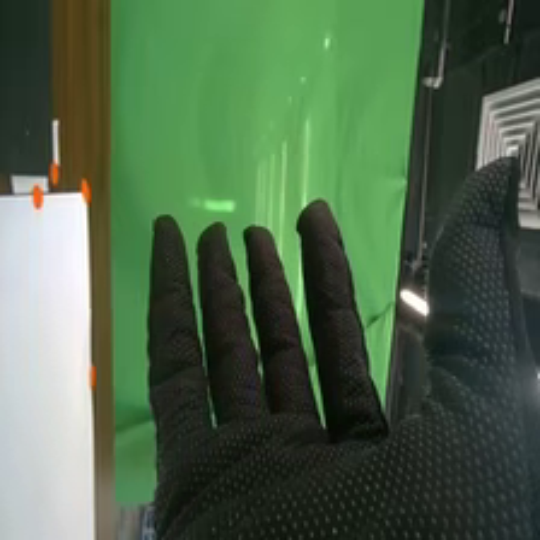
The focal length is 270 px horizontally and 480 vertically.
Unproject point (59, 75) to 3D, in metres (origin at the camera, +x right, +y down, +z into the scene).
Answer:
(-0.227, -0.115, 0.287)

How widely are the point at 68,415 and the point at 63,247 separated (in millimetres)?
114

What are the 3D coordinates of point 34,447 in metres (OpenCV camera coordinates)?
(-0.237, 0.100, 0.269)

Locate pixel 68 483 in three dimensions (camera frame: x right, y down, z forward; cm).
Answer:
(-24.8, 14.7, 32.8)

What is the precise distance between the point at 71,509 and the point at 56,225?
0.660ft

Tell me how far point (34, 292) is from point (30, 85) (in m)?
0.108

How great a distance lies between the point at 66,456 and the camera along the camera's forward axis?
1.051 feet

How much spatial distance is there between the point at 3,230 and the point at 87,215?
0.132 meters

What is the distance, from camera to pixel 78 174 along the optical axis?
0.327 m

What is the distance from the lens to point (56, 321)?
29.3cm

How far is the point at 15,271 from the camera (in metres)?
0.235

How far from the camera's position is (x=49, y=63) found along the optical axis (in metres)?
0.272

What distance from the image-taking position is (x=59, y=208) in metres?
0.292

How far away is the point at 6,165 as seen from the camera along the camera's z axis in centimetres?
22.3

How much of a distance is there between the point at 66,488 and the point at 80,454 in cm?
3.1

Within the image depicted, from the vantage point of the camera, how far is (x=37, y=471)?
0.902 feet

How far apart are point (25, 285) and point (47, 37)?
0.139 meters

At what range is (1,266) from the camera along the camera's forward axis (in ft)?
0.724
